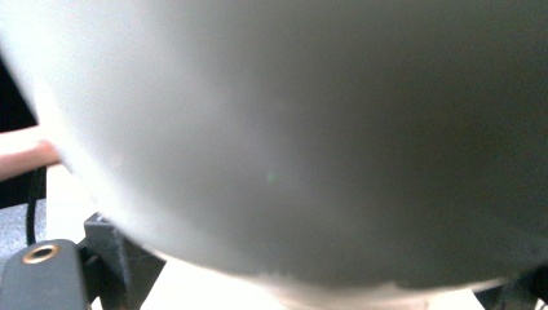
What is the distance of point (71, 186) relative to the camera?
1.079 ft

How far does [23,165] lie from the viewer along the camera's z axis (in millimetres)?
355

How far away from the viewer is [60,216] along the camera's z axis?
283 mm

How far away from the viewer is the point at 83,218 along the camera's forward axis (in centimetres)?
27.8

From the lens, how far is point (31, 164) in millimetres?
361

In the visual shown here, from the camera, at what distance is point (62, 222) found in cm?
27.5
